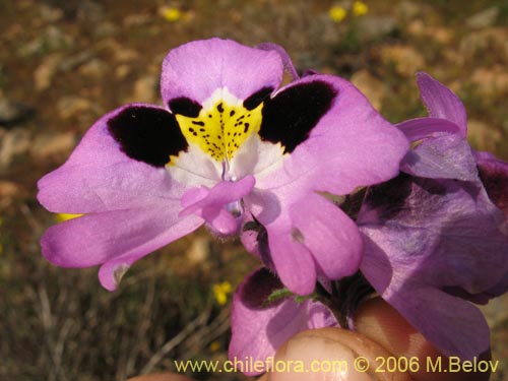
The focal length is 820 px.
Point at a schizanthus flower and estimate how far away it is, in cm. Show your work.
Pixel: (224, 167)
Edges: (41, 197), (403, 136)
Size in the image = √((403 − 41)² + (197 − 136)²) = 367 px
True size ≈ 4.1 cm
Distance from the camera = focal length × true size ÷ size in the image = 820 × 4.1 ÷ 367 = 9.2 cm
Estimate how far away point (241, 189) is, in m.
0.087
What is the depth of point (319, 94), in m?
0.091
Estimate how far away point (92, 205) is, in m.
0.091
